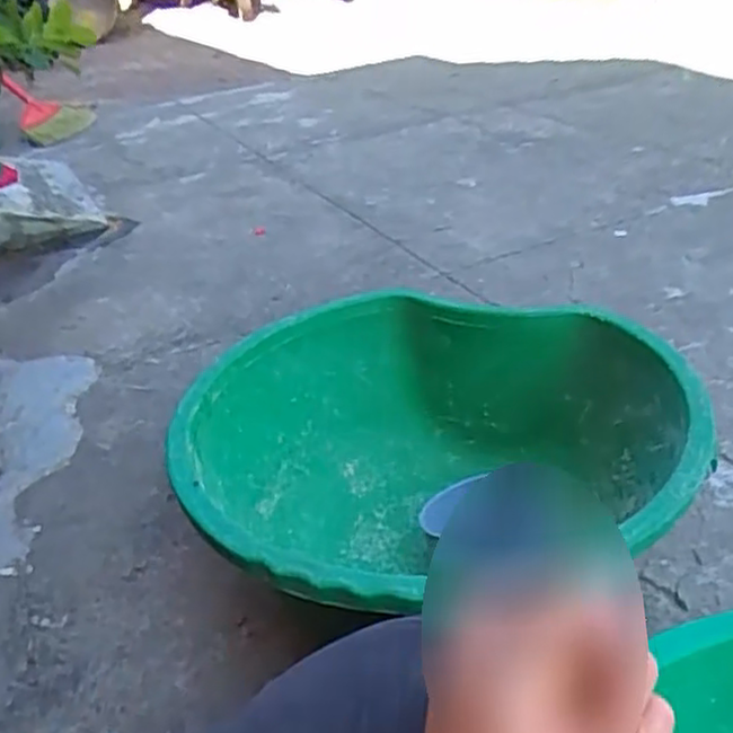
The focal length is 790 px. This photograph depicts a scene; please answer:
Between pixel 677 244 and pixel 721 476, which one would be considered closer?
pixel 721 476

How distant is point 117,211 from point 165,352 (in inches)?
31.99

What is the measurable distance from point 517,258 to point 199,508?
969 millimetres

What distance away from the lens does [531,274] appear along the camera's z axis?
55.24 inches

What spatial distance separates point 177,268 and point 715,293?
94.7cm

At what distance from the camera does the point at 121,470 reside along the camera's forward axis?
0.998m

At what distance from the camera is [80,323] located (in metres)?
1.362

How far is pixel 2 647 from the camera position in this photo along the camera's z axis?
758 millimetres

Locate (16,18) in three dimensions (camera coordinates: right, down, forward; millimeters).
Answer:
(-500, -497, 1123)

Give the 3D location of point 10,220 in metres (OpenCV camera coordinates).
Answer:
(-0.774, -0.318, 1.714)

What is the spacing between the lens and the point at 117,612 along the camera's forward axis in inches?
31.01

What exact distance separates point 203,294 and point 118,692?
0.813m

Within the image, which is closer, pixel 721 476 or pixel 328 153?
pixel 721 476

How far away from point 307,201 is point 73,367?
722 mm

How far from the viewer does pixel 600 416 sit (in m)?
0.807

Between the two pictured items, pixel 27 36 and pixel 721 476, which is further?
pixel 27 36

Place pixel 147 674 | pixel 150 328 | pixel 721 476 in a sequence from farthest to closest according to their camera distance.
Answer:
pixel 150 328
pixel 721 476
pixel 147 674

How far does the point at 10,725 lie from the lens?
0.687 meters

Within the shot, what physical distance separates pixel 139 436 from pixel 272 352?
12.43 inches

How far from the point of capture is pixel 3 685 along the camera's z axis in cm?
72.1

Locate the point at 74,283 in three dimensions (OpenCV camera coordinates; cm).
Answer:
(-57.5, -16.4, 155.6)

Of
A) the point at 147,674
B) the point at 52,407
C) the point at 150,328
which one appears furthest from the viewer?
the point at 150,328

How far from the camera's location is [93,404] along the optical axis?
3.760 feet
